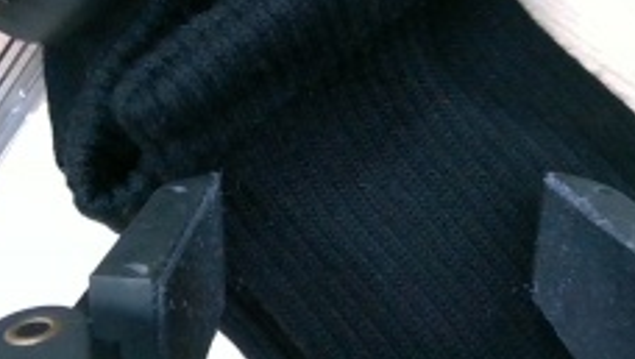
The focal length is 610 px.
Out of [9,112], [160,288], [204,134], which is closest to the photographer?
[160,288]

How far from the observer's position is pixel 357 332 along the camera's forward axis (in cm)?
10.5

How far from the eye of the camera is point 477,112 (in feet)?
0.369

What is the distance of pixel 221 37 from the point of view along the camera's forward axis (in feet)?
0.342

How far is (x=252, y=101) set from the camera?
0.108 meters

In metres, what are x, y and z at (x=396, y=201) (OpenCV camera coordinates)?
(0.014, 0.004, 0.110)

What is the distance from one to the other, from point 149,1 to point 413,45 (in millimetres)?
48

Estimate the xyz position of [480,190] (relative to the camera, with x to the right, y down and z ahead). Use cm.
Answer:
(2.9, 0.2, 10.9)

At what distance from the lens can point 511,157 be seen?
0.109 m

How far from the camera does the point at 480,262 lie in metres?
0.106

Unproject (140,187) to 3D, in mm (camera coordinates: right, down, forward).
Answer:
(-31, 1, 107)

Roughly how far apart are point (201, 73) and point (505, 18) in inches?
2.31

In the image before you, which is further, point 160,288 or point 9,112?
point 9,112

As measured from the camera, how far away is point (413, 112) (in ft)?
0.369

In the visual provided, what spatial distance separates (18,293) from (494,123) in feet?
0.363

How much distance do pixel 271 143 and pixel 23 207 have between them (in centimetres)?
7.0

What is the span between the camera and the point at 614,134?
0.109 meters

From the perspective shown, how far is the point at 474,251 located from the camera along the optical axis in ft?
0.350

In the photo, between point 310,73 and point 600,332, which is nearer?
point 600,332

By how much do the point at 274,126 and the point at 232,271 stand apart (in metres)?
0.027

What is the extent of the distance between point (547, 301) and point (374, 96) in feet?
0.152

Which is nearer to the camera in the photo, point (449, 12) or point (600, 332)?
point (600, 332)

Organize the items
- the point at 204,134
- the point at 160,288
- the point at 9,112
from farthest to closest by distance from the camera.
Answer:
the point at 9,112, the point at 204,134, the point at 160,288
